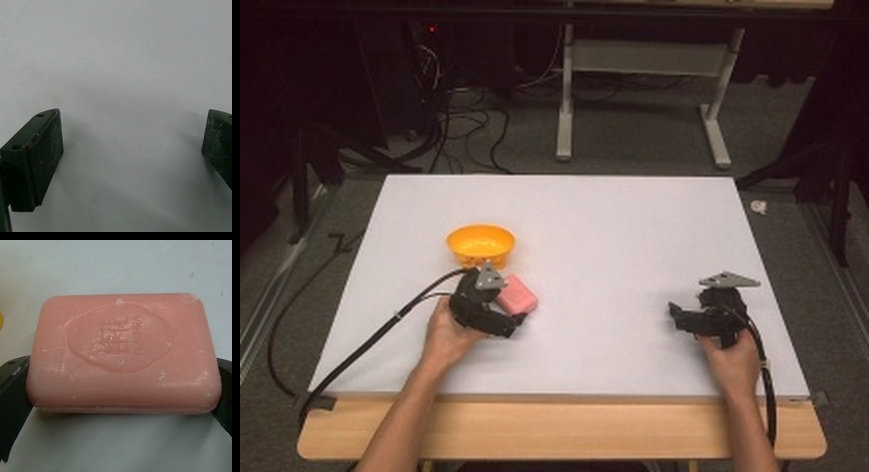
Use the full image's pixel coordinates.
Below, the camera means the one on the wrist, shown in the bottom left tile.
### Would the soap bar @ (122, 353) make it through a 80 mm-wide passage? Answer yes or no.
Yes

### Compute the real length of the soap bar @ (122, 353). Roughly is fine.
It's about 7 cm long.

